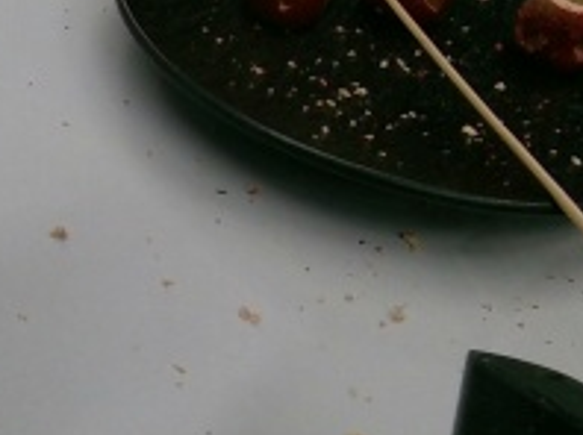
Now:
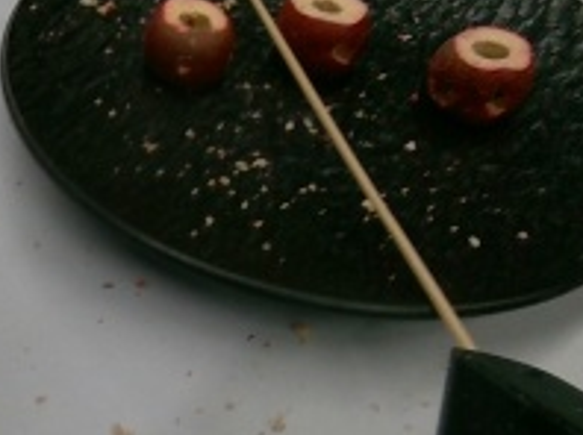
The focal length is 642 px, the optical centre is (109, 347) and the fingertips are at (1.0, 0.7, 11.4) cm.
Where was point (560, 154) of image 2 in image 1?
out of view
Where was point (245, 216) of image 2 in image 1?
[355, 131]
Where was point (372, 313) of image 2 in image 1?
[494, 206]
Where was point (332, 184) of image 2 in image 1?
[431, 113]
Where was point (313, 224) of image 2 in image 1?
[419, 143]
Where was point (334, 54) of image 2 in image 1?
[425, 1]
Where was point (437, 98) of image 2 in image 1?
[525, 44]
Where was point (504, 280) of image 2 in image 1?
out of view
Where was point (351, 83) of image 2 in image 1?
[437, 33]
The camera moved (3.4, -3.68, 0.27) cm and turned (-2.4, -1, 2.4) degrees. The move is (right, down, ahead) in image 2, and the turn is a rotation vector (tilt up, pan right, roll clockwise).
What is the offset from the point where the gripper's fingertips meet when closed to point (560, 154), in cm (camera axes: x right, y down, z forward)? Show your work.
In image 1: out of view, so can't triangulate
Depth by eye ~ 19.4 cm
Right of the camera ~ 13.8 cm
Down from the camera ~ -5.9 cm
From the fingertips = (right, down, depth) - fingertips = (13.8, -5.9, 19.4) - (1.0, 0.7, 11.4) = (12.8, -6.6, 8.0) cm
Would closing now pinch that exact spot? no
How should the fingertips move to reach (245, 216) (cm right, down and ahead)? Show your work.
In image 1: (355, 131)
Lens distortion: small
Corrected for the turn = (355, 131) rotated by (2.4, 1, -2.4) degrees = (362, 88)
Disparity in y = 88 - 216 = -128 px
Pixels from centre = 88 - 347 = -259 px
Depth = (focal length * move down - pixels from centre * move ahead) / disparity = (642 * (-3.68) - (-259) * 0.27) / (-128) = (-2362.56 - (-69.93)) / (-128) = -2292.63 / (-128) = 17.9 cm
Right of the camera = (x - centre x) * depth / focal length = (245 - 109) * 17.9 / 642 = 3.8 cm
Down from the camera = (y - centre y) * depth / focal length = (216 - 347) * 17.9 / 642 = -3.7 cm
From the fingertips = (right, down, depth) - fingertips = (3.8, -3.7, 17.9) - (1.0, 0.7, 11.4) = (2.8, -4.4, 6.5) cm
Would closing now pinch that exact spot? no
